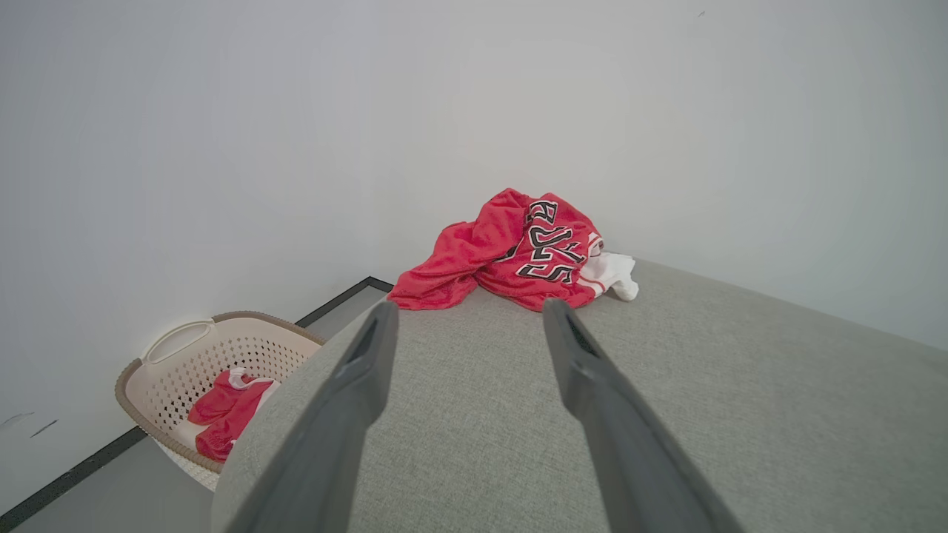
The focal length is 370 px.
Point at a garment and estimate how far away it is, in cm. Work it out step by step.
Pixel: (528, 252)
Endpoints: (513, 300), (515, 190)
Size in the image = sqrt((515 - 513)**2 + (300 - 190)**2) = 110 px
Real size ~ 12.8 cm
Distance from the camera = focal length * real size / size in the image = 370 * 12.8 / 110 = 43.1 cm
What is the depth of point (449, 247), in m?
0.399
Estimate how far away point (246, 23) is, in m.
0.574
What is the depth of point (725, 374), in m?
0.310
